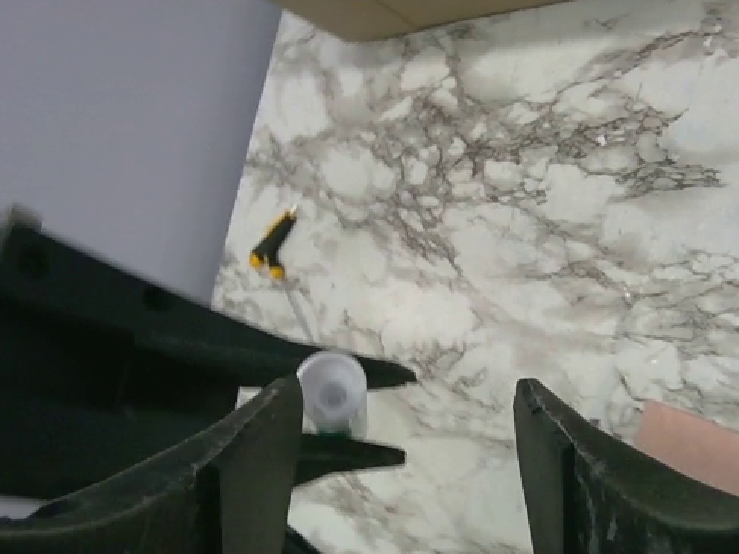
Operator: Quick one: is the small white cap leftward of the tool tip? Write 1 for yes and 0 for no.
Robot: 1
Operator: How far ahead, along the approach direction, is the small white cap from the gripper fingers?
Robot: The small white cap is 10 mm ahead.
